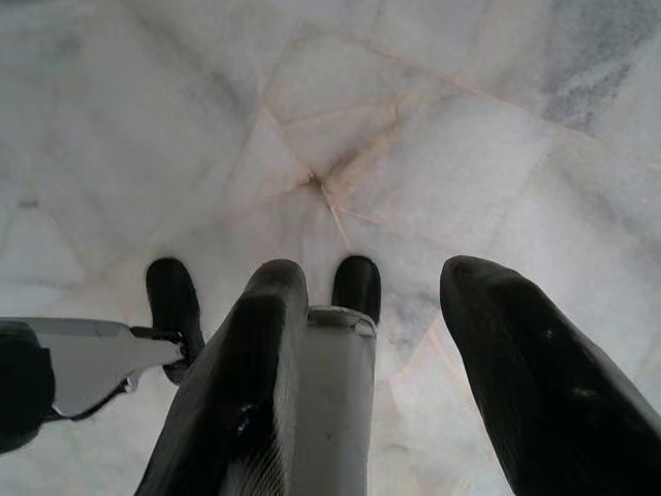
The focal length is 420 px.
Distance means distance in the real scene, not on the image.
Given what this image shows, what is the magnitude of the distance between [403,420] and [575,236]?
0.384 m

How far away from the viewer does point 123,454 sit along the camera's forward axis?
27.32 inches

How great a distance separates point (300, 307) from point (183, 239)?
24.44 inches

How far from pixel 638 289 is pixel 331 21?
24.25 inches

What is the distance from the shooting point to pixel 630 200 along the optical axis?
616 millimetres

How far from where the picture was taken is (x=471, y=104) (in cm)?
62.4

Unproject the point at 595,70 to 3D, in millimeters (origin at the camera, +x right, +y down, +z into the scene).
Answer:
(392, -261, 615)

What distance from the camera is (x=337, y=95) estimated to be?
0.638 m

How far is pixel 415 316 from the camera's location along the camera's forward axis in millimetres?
640

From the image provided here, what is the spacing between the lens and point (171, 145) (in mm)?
660

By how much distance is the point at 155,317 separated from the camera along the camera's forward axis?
624mm

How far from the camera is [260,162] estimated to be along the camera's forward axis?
2.137 ft

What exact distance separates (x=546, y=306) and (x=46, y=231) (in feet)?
2.605

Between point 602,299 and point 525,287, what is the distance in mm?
666

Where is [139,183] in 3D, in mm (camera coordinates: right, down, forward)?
(-308, -101, 667)

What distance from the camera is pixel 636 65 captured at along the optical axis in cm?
61.1

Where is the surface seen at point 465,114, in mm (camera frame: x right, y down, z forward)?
(201, -198, 625)

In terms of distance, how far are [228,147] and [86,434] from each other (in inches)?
21.07
